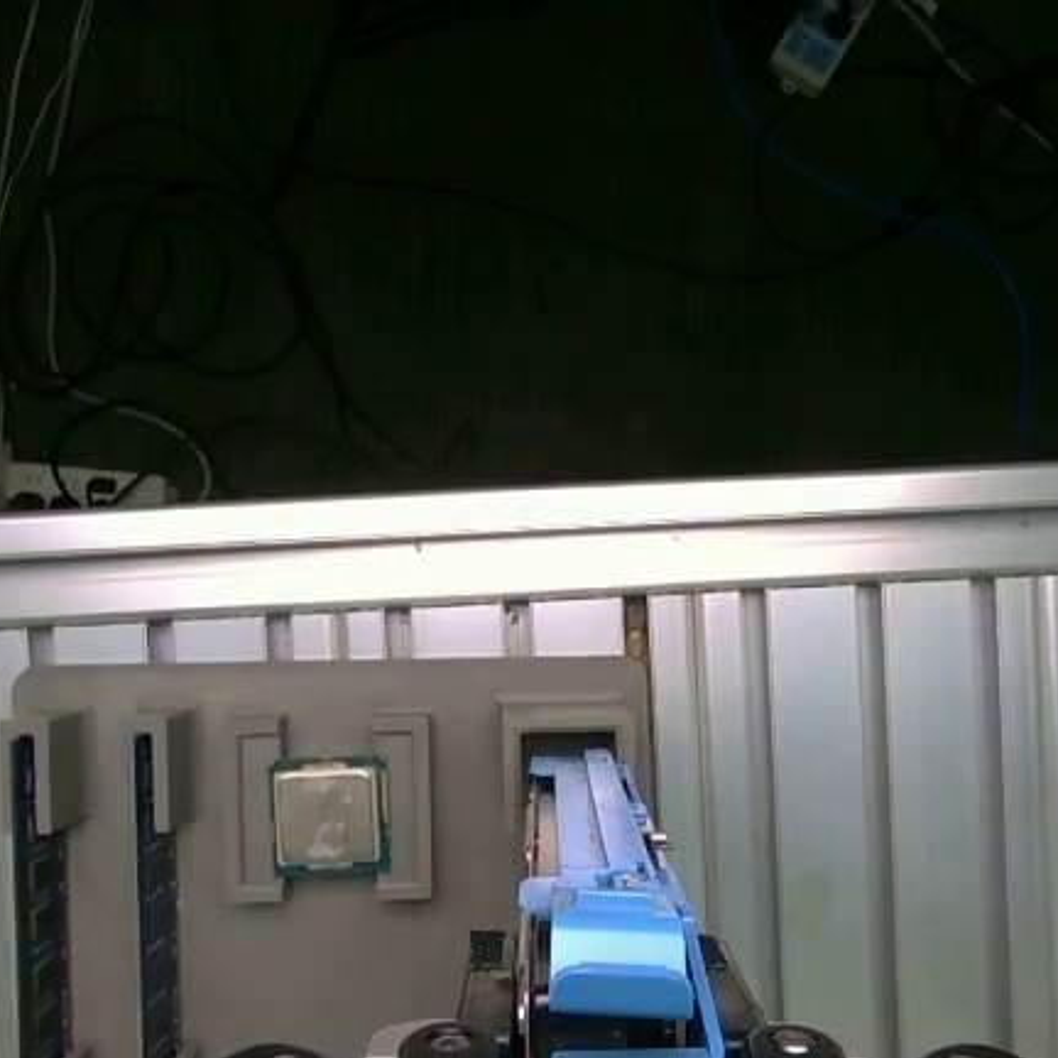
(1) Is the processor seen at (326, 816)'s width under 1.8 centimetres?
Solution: No.
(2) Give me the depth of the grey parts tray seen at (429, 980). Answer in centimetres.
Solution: 31.9 centimetres.
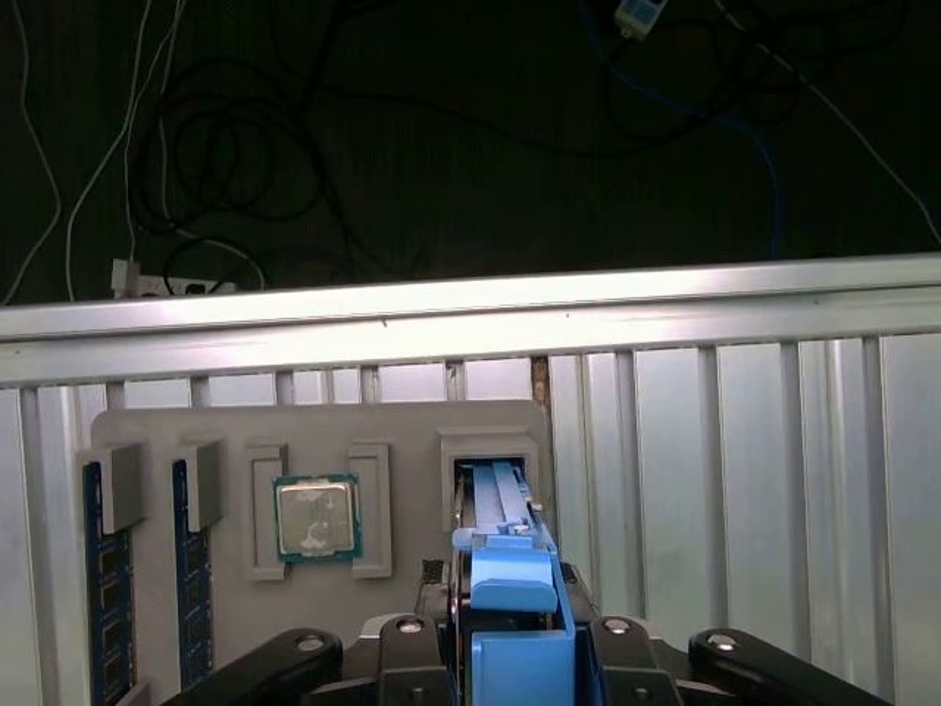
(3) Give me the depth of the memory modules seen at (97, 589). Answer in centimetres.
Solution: 24.1 centimetres.
